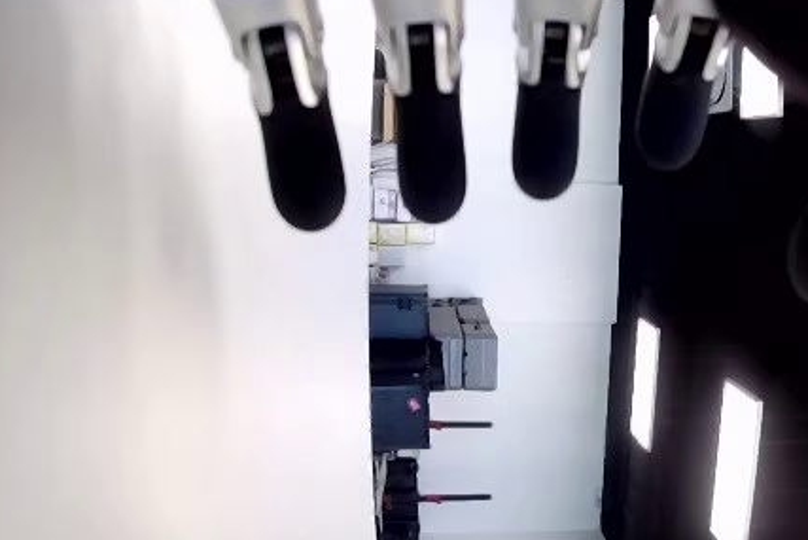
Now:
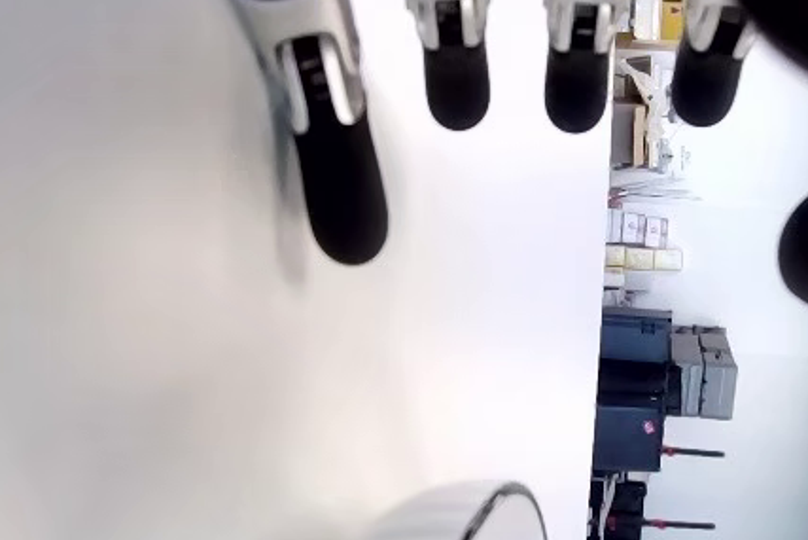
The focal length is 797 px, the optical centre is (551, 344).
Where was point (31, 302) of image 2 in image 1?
out of view
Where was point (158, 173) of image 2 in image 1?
out of view
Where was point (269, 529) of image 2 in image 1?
out of view
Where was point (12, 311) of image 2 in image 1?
out of view
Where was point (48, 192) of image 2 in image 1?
out of view
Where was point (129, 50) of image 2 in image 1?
out of view
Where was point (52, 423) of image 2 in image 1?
out of view
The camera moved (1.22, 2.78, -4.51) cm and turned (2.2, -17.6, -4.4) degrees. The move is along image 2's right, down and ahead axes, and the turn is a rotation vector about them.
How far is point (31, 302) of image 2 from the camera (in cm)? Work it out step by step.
In image 1: out of view, so can't triangulate
Estimated depth ~ 6.8 cm
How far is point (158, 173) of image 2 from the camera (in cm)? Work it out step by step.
In image 1: out of view, so can't triangulate
Estimated depth ~ 8.9 cm
